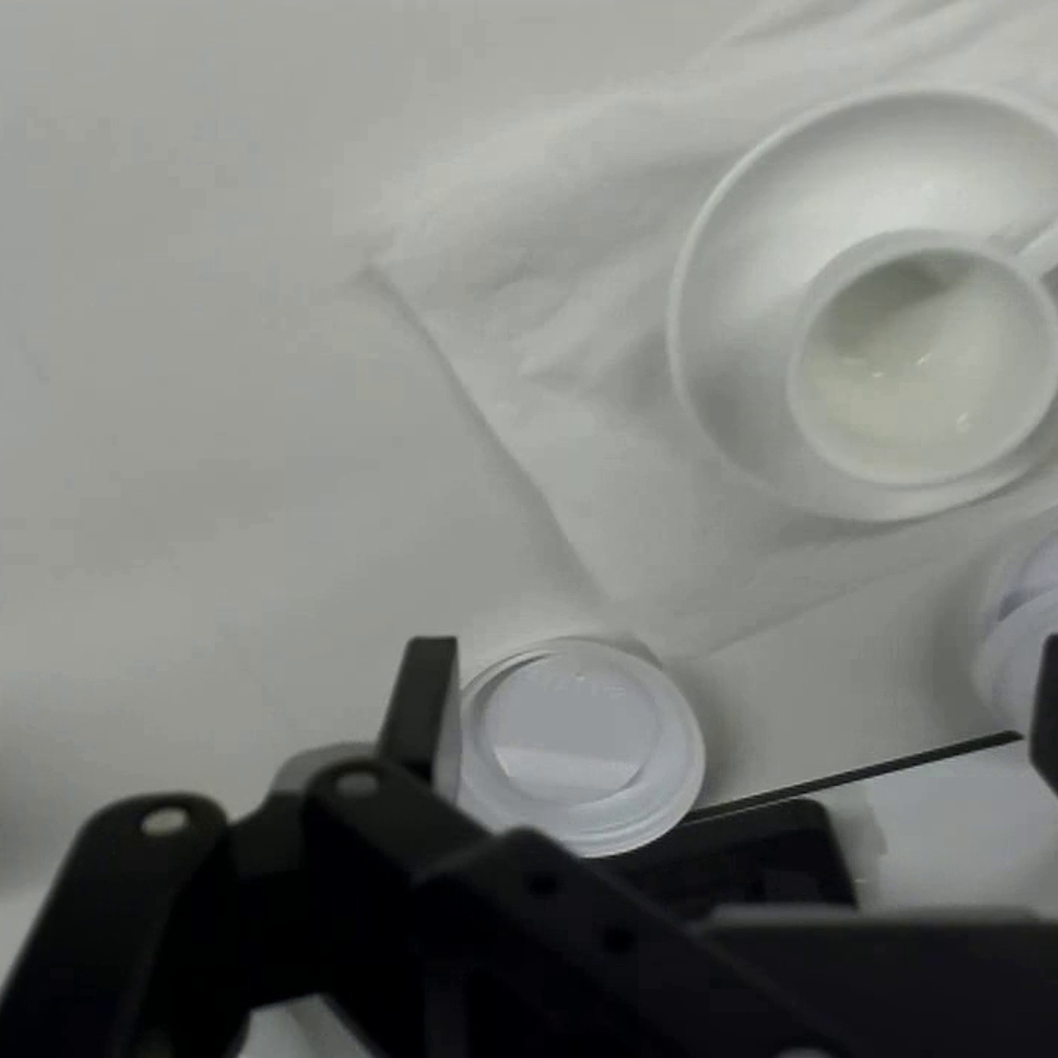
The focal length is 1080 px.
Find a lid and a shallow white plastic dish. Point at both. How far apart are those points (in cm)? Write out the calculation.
Lid: at (580, 733), depth ≈ 38.2 cm
Shallow white plastic dish: at (952, 159), depth ≈ 27.9 cm
Difference in the image plane ≈ 19.2 cm
Depth difference = 38.2 - 27.9 = 10.3 cm
Total distance = √(difference in the image plane² + depth difference²) = √(19.2² + 10.3²) = 21.8 cm
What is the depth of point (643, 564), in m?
0.348
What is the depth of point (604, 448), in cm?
33.0
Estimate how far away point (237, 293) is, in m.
0.315
